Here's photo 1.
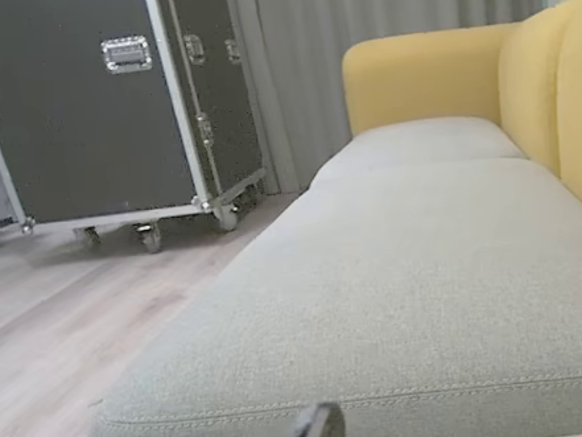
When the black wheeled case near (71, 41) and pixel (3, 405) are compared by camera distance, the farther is the black wheeled case near (71, 41).
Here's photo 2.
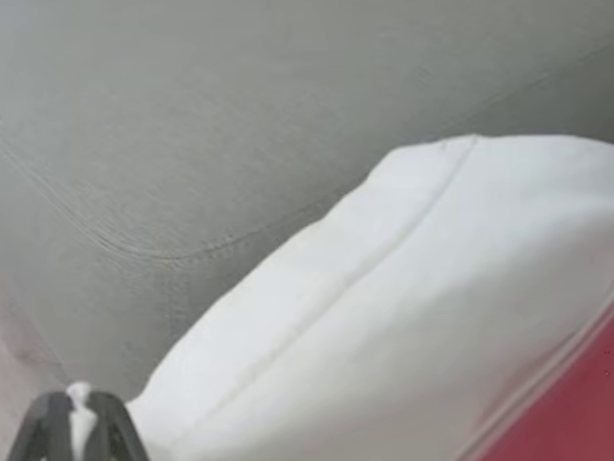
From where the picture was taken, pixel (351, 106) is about 55 cm away.
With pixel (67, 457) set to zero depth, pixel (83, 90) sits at 56 cm.
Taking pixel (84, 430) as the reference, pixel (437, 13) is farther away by 55 cm.
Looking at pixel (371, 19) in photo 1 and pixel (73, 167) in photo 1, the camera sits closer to pixel (73, 167) in photo 1.
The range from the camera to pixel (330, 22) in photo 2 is 65 cm.
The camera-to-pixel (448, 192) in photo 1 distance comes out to 109 cm.
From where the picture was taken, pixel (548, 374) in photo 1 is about 47 cm away.
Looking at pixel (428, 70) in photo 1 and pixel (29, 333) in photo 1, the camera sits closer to pixel (29, 333) in photo 1.
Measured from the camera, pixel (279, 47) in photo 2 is 62 cm away.
